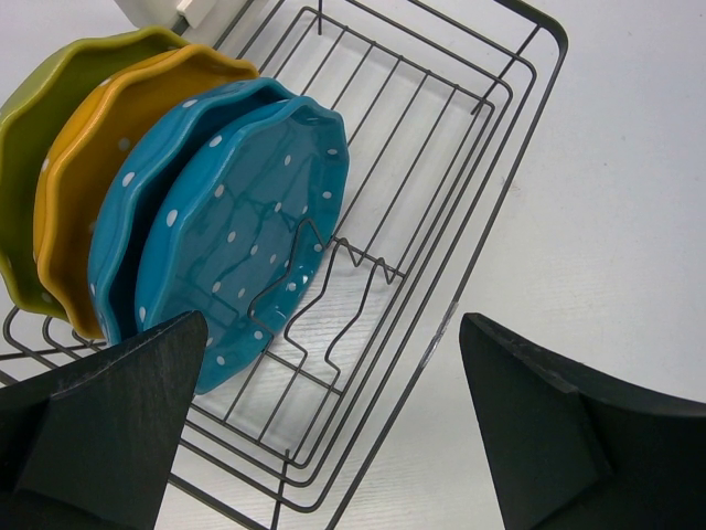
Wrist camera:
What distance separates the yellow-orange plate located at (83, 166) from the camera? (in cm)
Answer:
about 19.6 centimeters
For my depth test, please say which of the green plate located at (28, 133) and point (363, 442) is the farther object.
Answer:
point (363, 442)
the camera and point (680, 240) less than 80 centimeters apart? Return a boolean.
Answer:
true
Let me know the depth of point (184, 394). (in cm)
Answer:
about 13.2 centimeters
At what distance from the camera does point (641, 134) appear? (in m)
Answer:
about 0.436 meters
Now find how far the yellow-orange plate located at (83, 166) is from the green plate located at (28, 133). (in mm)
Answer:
about 30 millimeters
